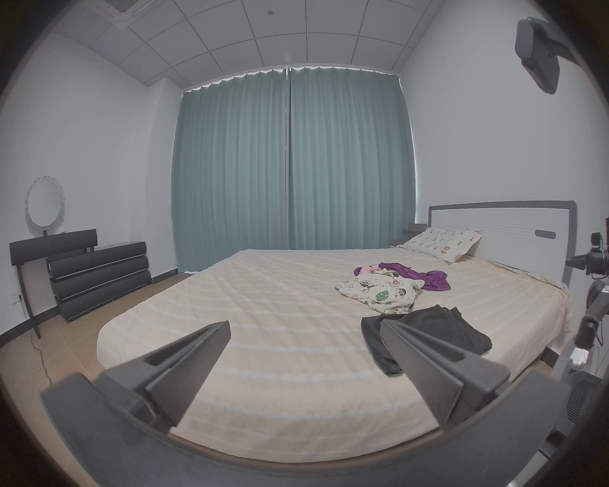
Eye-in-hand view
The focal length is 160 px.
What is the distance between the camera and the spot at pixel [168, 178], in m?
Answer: Approx. 1.805 m
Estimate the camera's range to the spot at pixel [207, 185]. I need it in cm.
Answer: Approx. 186.4 cm
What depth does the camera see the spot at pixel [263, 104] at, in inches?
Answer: Approx. 66.7 in
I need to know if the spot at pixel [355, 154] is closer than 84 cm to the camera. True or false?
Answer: False
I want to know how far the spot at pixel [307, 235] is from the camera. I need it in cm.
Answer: Approx. 192.3 cm
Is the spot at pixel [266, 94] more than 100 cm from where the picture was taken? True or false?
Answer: True
